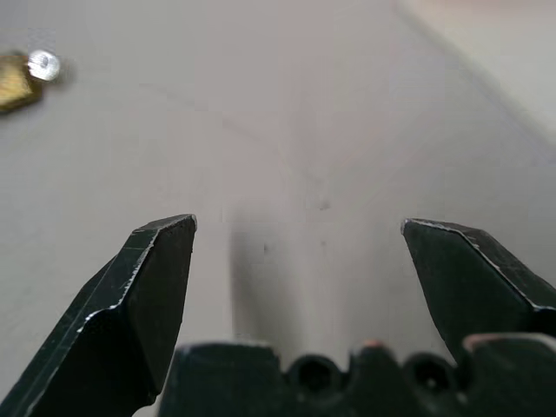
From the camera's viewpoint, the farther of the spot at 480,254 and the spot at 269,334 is the spot at 269,334.
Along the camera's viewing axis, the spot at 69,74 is 6.4 inches out.
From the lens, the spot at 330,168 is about 5.3 inches away.
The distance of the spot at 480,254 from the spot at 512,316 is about 0.5 inches.
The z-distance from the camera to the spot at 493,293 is 2.6 inches.
